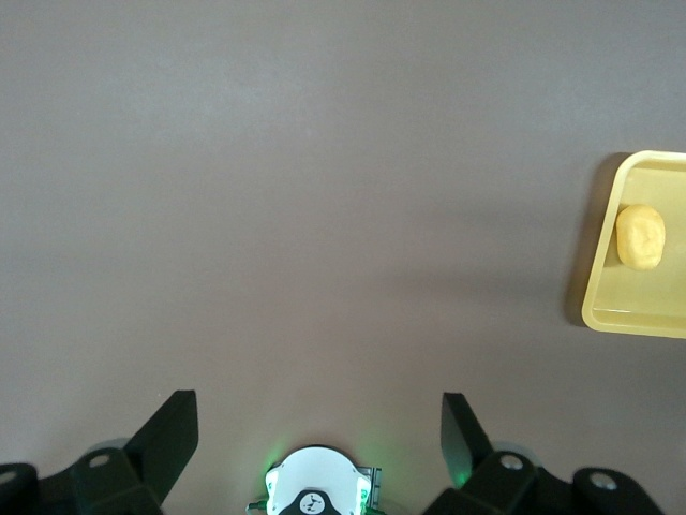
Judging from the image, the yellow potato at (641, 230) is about 9cm long.
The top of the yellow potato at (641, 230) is 4cm above the tabletop.
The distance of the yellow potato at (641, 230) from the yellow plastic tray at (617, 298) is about 12cm.
